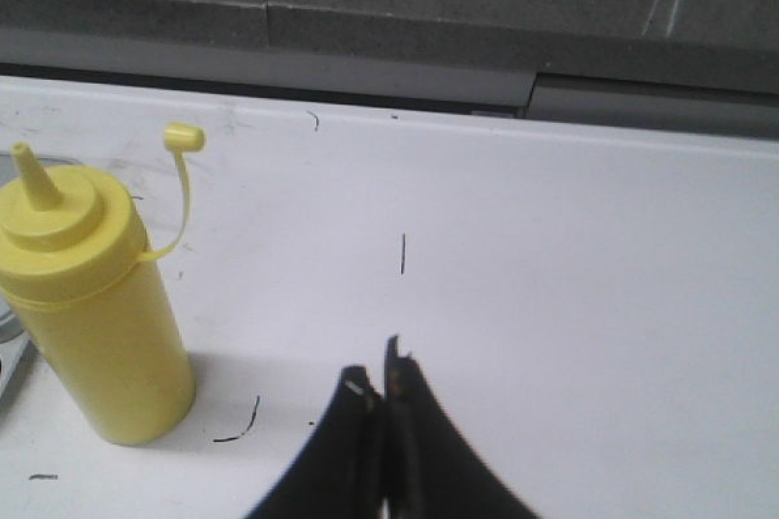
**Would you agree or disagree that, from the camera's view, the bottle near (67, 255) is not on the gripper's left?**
disagree

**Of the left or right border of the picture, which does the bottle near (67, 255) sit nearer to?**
left

